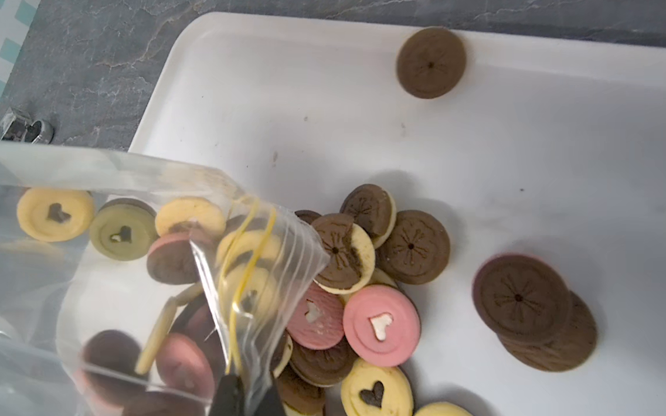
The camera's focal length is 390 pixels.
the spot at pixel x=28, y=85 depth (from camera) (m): 0.411
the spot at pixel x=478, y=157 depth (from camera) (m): 0.199
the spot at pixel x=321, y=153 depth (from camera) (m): 0.229
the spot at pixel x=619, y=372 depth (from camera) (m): 0.167
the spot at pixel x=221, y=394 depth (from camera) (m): 0.082
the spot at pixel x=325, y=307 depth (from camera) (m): 0.174
